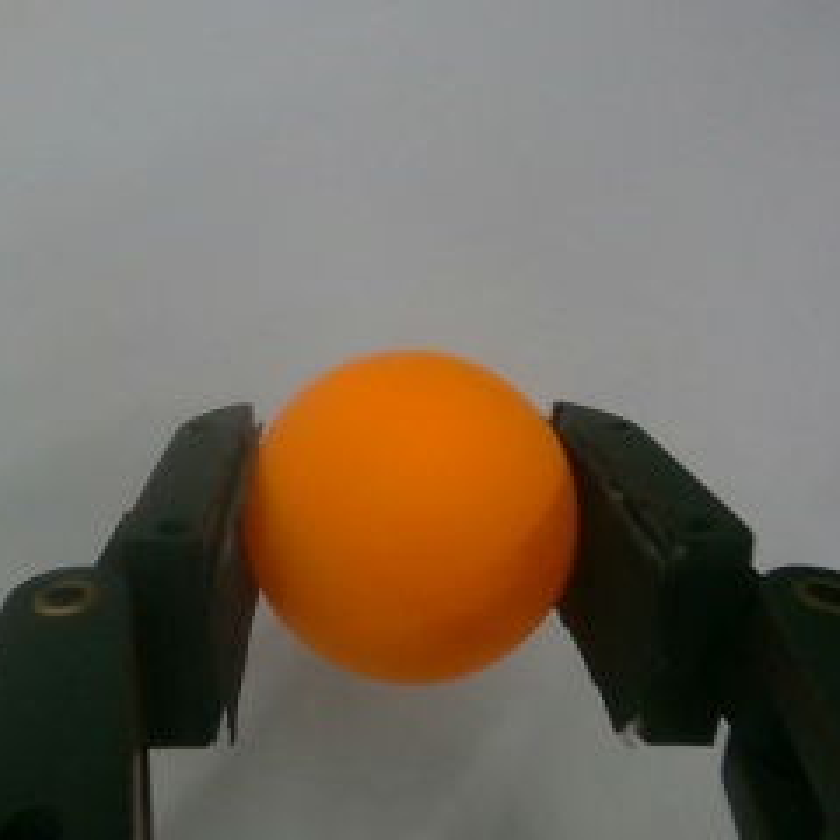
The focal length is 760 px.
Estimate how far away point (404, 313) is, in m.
0.18
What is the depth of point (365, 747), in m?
0.13
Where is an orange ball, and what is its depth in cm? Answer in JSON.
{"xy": [414, 488], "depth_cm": 6.8}
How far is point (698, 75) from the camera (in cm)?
25.8
